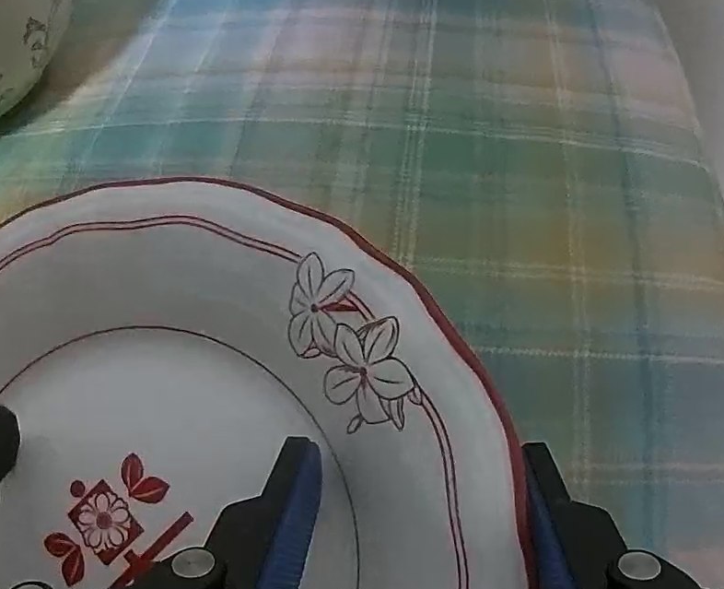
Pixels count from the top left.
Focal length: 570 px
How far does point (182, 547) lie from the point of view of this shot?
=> approx. 11.5 cm
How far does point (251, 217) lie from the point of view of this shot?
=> approx. 12.9 cm
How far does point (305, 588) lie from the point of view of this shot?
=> approx. 11.1 cm
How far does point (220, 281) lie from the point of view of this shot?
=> approx. 13.1 cm
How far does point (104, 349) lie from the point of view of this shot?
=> approx. 13.5 cm
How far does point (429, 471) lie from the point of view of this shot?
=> approx. 10.4 cm
